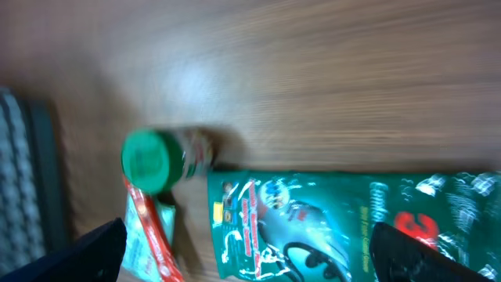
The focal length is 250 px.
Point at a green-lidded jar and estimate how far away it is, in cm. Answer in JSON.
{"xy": [166, 155], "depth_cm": 24.1}
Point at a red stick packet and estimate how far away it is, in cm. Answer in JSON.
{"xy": [162, 251], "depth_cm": 32.3}
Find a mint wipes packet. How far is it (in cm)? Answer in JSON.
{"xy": [294, 219], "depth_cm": 26.9}
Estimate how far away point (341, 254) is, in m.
0.253
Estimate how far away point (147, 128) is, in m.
0.357
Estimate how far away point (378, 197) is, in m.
0.237
